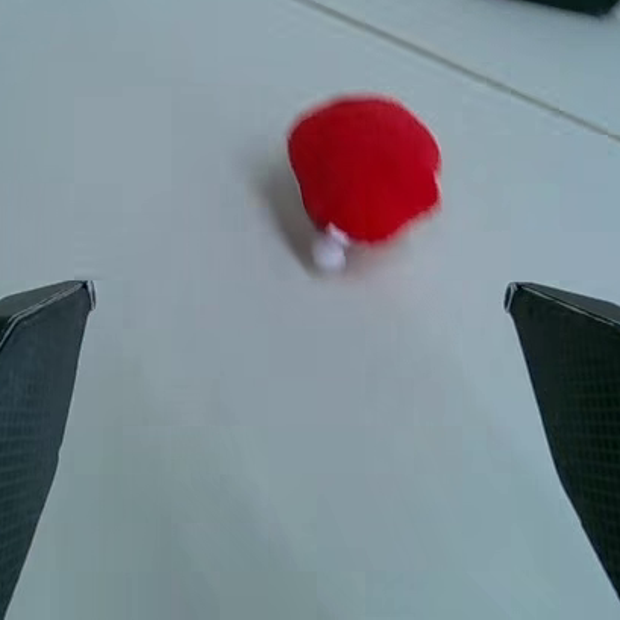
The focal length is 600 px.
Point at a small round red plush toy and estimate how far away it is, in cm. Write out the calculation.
Location: (364, 156)
Endpoints: (302, 193), (439, 160)
Span in pixels = √((439 - 302)² + (193 - 160)²) = 141 px
True span ≈ 5.0 cm
Distance = focal length · true span / span in pixels = 600 · 5.0 / 141 = 21.3 cm
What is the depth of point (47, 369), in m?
0.082
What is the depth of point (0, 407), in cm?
6.7
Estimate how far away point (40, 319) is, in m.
0.080
